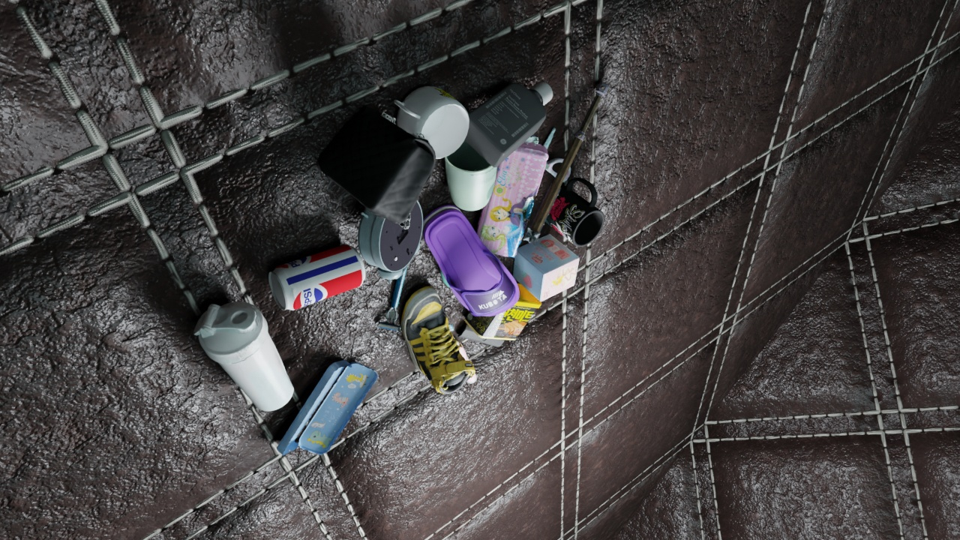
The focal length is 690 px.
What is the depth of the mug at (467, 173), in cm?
113.2
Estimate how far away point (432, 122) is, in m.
0.976
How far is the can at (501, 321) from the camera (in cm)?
141.2
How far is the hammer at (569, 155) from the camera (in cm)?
125.5
